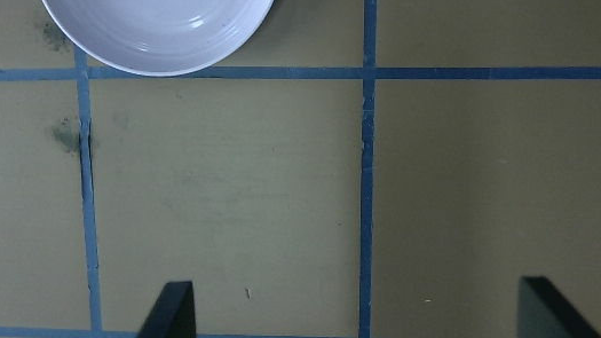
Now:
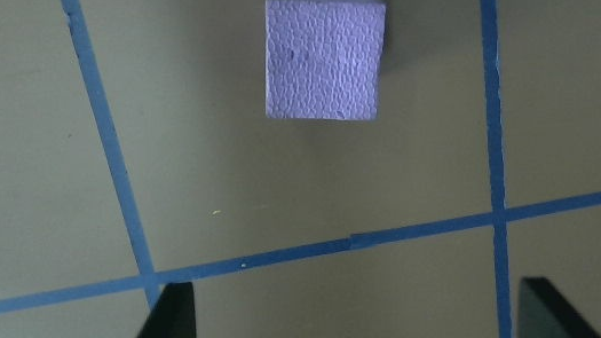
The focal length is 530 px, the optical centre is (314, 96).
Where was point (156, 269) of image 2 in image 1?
[371, 336]
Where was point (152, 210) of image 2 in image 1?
[381, 290]
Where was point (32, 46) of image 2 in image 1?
[333, 158]
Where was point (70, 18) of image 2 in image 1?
[364, 145]
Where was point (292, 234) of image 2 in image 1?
[479, 329]
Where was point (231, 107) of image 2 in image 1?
[458, 225]
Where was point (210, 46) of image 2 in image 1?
[453, 180]
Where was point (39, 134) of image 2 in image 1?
[318, 219]
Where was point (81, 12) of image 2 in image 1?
[373, 142]
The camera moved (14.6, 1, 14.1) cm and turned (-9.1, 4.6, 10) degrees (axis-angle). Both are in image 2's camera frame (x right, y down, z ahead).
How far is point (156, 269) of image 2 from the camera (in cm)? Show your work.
In image 1: (371, 336)
Lens distortion: small
Without the rotation = (371, 336) rotated by (9.1, -4.6, -10) degrees = (358, 231)
Shift in x = 358 - 156 = 202 px
Pixels from centre = 358 - 314 = 44 px
Depth = (focal length · move right - pixels from centre · move ahead) / shift = (530 · 14.6 - 44 · 14.1) / 202 = (7738 - 620.4) / 202 = 7117.6 / 202 = 35.2 cm
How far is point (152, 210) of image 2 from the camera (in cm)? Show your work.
In image 1: (381, 290)
Lens distortion: small
Without the rotation = (381, 290) rotated by (9.1, -4.6, -10) degrees = (360, 188)
Shift in x = 360 - 152 = 208 px
Pixels from centre = 360 - 314 = 46 px
Depth = (focal length · move right - pixels from centre · move ahead) / shift = (530 · 14.6 - 46 · 14.1) / 208 = (7738 - 648.6) / 208 = 7089.4 / 208 = 34.1 cm
